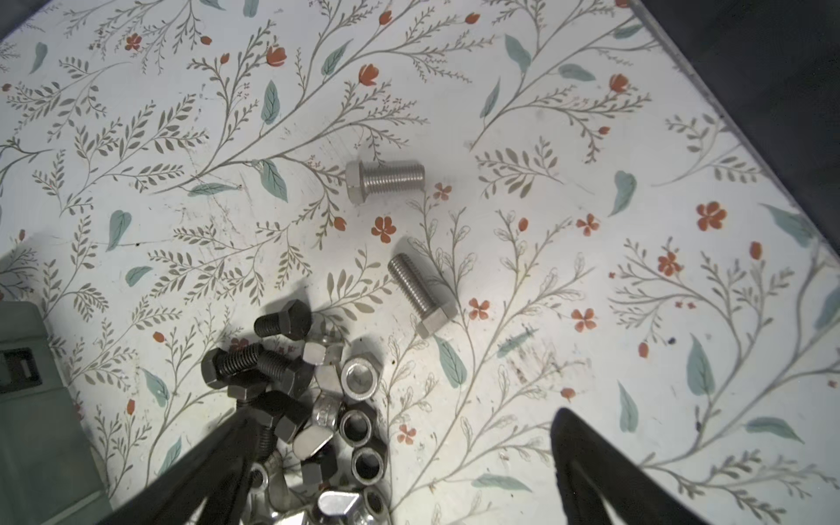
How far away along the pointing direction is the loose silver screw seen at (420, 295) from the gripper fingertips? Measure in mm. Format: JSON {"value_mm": 88}
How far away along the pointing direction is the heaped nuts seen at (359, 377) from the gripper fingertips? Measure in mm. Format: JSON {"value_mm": 72}
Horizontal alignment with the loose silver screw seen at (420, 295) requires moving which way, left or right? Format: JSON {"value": "right"}
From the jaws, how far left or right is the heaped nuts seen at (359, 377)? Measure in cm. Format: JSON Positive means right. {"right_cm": -2.7}
